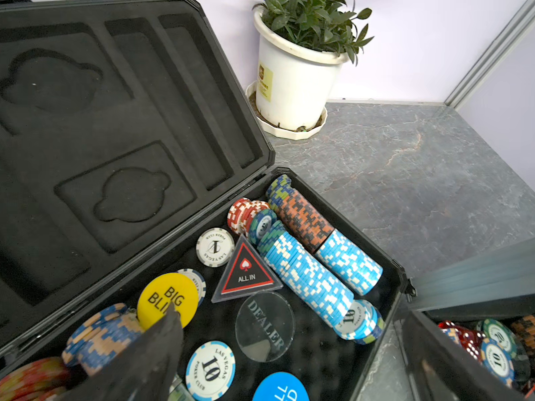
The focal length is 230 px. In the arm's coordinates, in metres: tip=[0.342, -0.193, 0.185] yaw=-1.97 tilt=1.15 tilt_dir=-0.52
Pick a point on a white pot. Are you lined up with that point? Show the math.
White pot: pixel (297, 71)
Where the gripper would land if it went straight down: (249, 357)
Gap right in the image ≈ 0.030 m
Gap up in the image ≈ 0.330 m
Image right, in the arm's axes = (cos(yaw), sin(yaw)) = (cos(-1.97), sin(-1.97)) = (-0.389, -0.921)
Image up, in the arm's axes = (-sin(yaw), cos(yaw)) = (0.921, -0.389)
Move = gap right × image right + gap up × image up = 0.030 × (-0.389, -0.921) + 0.330 × (0.921, -0.389) = (0.292, -0.156) m
Goal = tip + move = (0.342, -0.193) + (0.292, -0.156) = (0.634, -0.349) m
Length of the move = √(0.292² + (-0.156)²) = 0.331 m
Lined up (within 0.02 m)? 0.331 ≥ 0.02, so no
